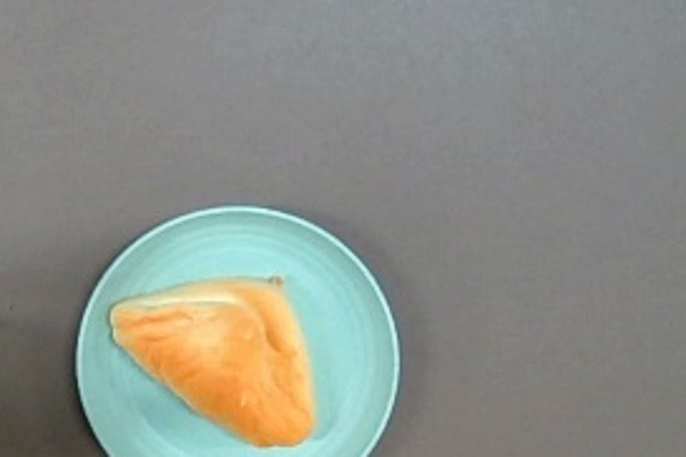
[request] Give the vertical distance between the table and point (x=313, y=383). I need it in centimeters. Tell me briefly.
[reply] Point (x=313, y=383) is 1.6 cm above the table.
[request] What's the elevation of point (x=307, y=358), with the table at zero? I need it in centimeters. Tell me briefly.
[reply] Point (x=307, y=358) is 1.9 cm above the table.
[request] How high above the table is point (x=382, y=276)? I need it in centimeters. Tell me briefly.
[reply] Measured up from the table, point (x=382, y=276) is at 0.0 cm.
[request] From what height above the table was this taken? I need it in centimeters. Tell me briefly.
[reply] The camera is 60.6 cm above the table.
